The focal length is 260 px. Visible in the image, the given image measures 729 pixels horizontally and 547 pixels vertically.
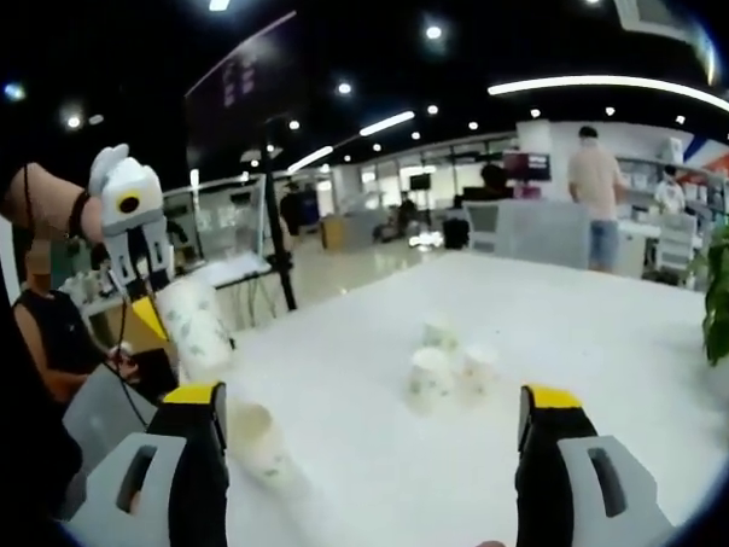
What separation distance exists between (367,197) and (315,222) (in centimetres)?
125.1

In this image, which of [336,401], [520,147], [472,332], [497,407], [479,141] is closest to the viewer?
[497,407]

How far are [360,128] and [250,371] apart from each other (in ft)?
17.790

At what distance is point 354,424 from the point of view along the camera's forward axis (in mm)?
313

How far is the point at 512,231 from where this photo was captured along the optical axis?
1014 millimetres

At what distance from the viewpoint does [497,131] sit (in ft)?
14.616

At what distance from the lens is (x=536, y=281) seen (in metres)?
0.707

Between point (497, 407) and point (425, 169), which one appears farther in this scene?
point (425, 169)

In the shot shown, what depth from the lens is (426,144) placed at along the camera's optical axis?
522.9 centimetres

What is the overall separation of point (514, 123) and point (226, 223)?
651.3cm

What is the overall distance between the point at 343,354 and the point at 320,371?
0.065 meters

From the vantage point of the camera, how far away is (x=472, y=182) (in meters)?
5.019

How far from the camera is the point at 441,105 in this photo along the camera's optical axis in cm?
380.8

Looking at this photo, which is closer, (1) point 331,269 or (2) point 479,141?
(1) point 331,269

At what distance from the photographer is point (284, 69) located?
0.472 metres

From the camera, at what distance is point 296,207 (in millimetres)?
5304

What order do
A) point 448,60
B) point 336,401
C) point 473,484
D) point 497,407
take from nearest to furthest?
point 473,484, point 497,407, point 336,401, point 448,60

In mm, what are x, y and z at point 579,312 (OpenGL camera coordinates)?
(538, -96, -470)

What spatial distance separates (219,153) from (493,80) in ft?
13.098

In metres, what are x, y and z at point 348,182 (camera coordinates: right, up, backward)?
(-0.371, 2.042, -5.546)

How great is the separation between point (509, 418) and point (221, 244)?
5.740 metres

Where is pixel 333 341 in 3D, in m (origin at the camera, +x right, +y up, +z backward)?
(-0.068, -0.149, -0.552)

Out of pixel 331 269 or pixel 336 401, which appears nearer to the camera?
pixel 336 401
